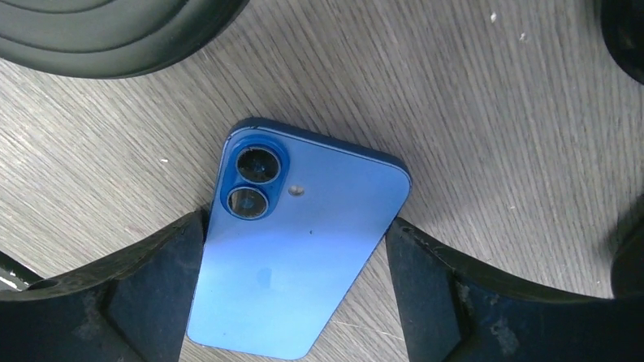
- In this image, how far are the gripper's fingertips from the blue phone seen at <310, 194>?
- 2.2 cm
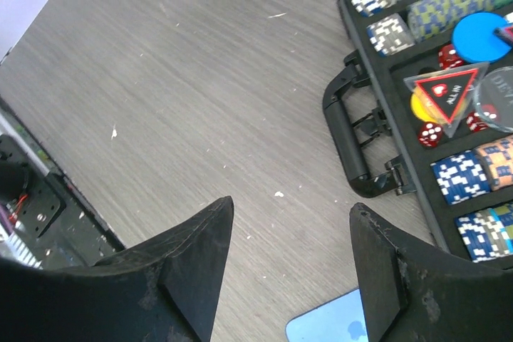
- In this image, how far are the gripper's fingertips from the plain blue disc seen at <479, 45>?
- 24.7 cm
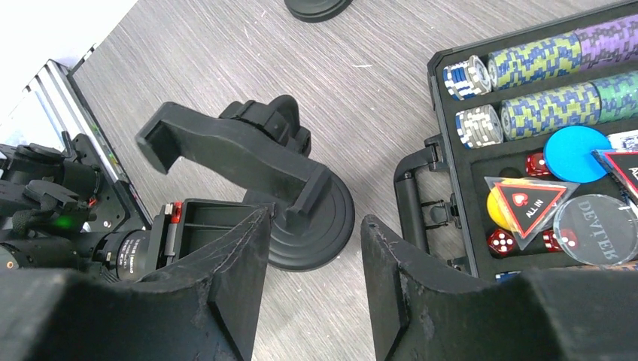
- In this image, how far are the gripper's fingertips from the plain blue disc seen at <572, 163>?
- 25.2 cm
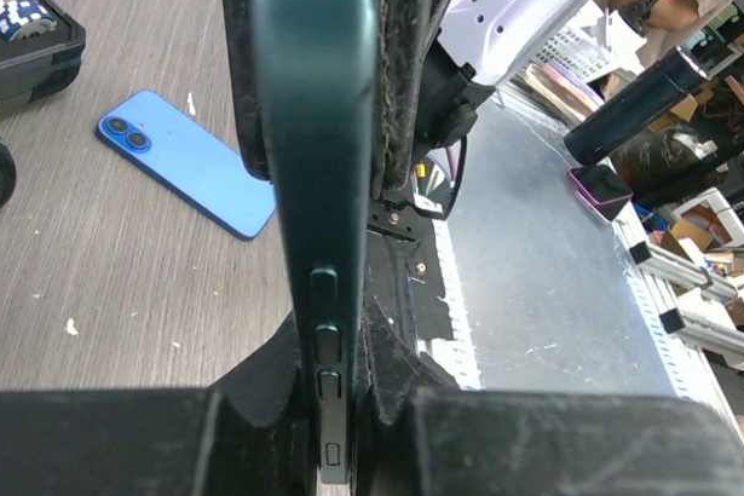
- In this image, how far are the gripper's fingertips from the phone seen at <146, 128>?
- 32.2 cm
